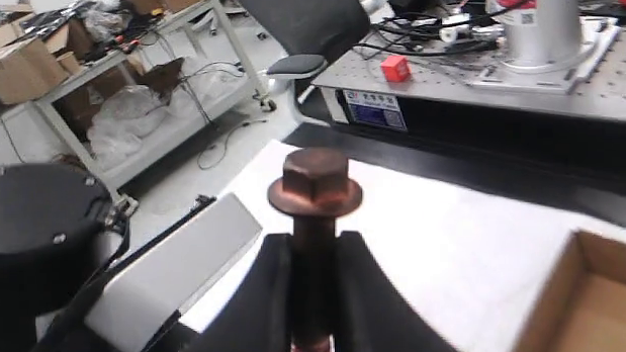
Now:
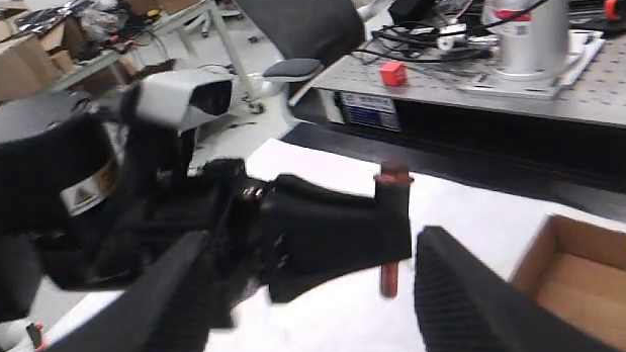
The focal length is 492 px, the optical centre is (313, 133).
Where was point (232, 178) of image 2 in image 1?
moved
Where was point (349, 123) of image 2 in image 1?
[353, 123]
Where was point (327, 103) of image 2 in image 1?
[330, 102]
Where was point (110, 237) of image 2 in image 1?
moved
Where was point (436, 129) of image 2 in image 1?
[443, 128]
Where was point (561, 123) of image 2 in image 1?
[577, 120]
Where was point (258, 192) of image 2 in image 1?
moved
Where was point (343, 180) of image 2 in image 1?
hidden
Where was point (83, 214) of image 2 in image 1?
moved
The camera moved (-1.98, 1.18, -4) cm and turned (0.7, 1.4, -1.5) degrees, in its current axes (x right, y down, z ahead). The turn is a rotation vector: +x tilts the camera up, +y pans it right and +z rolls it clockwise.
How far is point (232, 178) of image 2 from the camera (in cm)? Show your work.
Same point in image 1: it moved, so can't triangulate
Depth ≈ 27.3 cm
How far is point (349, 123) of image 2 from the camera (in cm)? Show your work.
Same point in image 1: (353, 123)
Lens distortion: small
Without the rotation = (353, 123) rotated by (-0.7, -1.4, 1.5) degrees = (341, 130)
Disparity in x = 341 - 349 = -8 px, too small to triangulate
Depth ≈ 99.3 cm
